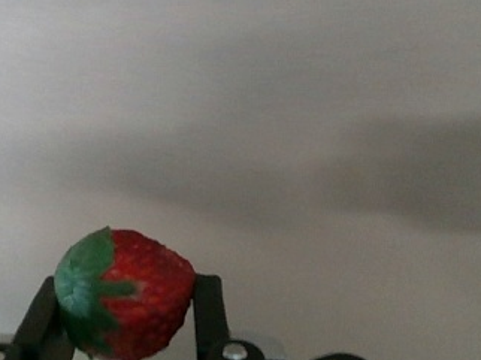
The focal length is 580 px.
1. How about the red strawberry @ <125, 293>, does it exceed 0.7 in across?
Yep.
2. How much distance separates the camera from the red strawberry @ <125, 293>?
5.2 in.
